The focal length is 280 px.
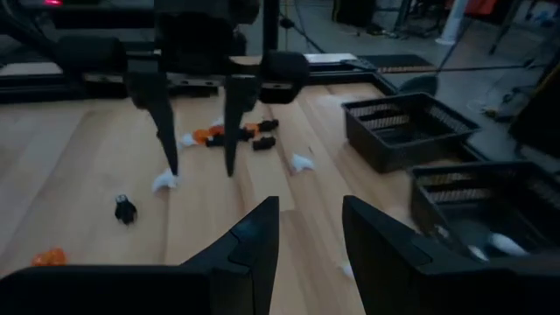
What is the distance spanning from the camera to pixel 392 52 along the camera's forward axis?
3310 mm

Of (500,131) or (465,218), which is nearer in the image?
(465,218)

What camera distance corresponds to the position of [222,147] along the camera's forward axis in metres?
0.393

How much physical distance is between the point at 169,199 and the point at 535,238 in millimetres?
391

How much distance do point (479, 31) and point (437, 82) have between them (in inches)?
197.12

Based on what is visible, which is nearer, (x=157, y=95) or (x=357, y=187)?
(x=157, y=95)

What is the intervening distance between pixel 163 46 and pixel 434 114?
0.384 m

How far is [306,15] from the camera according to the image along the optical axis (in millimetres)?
4539

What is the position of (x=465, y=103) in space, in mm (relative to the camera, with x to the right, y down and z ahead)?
(1537, -463, 2380)

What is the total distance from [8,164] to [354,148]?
0.441 metres

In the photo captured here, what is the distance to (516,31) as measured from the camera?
12.617 ft

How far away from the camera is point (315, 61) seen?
0.636 m

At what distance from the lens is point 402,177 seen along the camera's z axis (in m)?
0.363

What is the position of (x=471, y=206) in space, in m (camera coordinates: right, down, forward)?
(0.215, 0.055, 0.321)

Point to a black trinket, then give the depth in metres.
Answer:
(125,208), 0.286 metres

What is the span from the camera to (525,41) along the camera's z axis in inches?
147.82

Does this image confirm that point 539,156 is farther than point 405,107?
Yes

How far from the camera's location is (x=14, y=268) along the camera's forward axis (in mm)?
240
